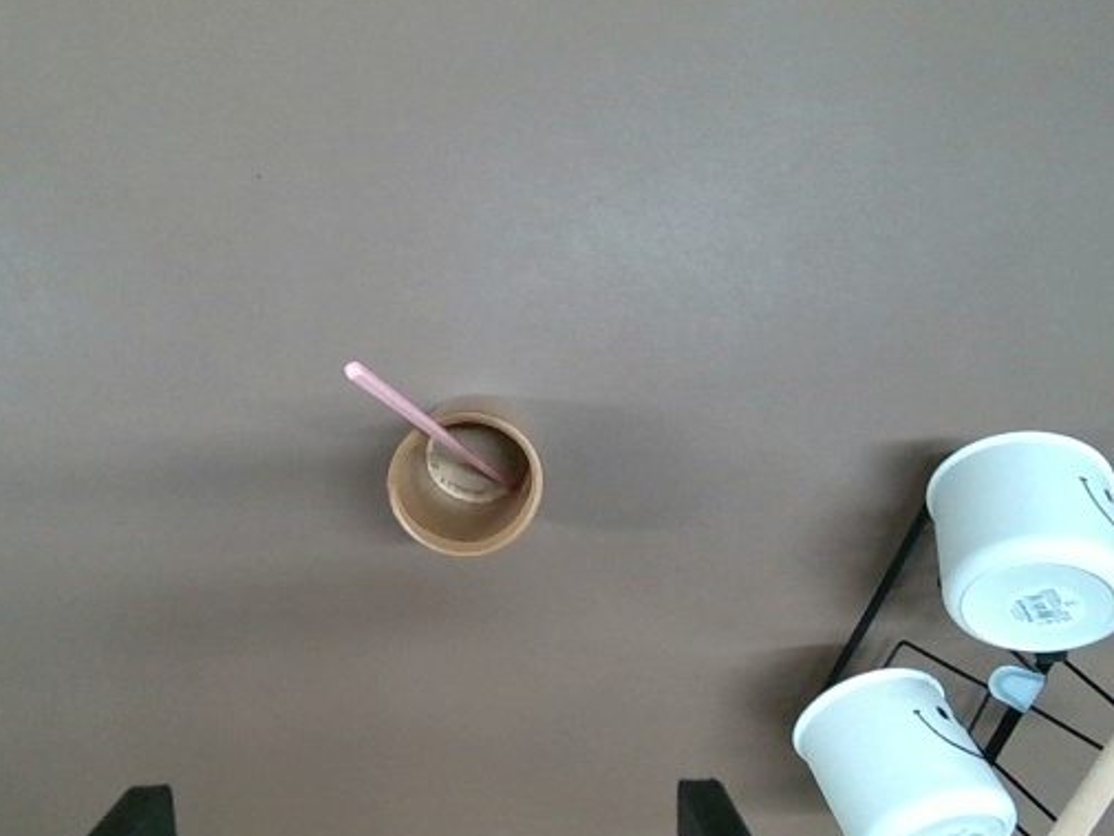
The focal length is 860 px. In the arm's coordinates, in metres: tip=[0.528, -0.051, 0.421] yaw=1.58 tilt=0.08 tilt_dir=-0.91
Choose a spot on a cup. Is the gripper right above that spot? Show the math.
Cup: pixel (918, 806)
Going straight down, the gripper lands at: (501, 478)
Offset right in the picture ≈ 0.217 m
Offset up in the picture ≈ -0.151 m
Picture right, in the arm's axes = (cos(yaw), sin(yaw)) = (cos(1.58), sin(1.58)) = (-0.009, 1.000)
Picture up, in the arm's axes = (-sin(yaw), cos(yaw)) = (-1.000, -0.009)
Move = offset right · picture right + offset up · picture up = 0.217 · (-0.009, 1.000) + (-0.151) · (-1.000, -0.009) = (0.149, 0.218) m
Goal = tip + move = (0.528, -0.051) + (0.149, 0.218) = (0.677, 0.167) m
Distance to move = √(0.149² + 0.218²) = 0.264 m
Lined up (within 0.02 m)? 0.264 ≥ 0.02, so no
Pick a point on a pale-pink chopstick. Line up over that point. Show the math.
Pale-pink chopstick: pixel (429, 424)
Going straight down, the gripper lands at: (501, 478)
Offset right in the picture ≈ -0.033 m
Offset up in the picture ≈ 0.044 m
Picture right, in the arm's axes = (cos(yaw), sin(yaw)) = (cos(1.58), sin(1.58)) = (-0.009, 1.000)
Picture up, in the arm's axes = (-sin(yaw), cos(yaw)) = (-1.000, -0.009)
Move = offset right · picture right + offset up · picture up = -0.033 · (-0.009, 1.000) + 0.044 · (-1.000, -0.009) = (-0.044, -0.033) m
Goal = tip + move = (0.528, -0.051) + (-0.044, -0.033) = (0.484, -0.084) m
Distance to move = √((-0.044)² + (-0.033)²) = 0.055 m
Lined up already (within 0.02 m)? 0.055 ≥ 0.02, so no
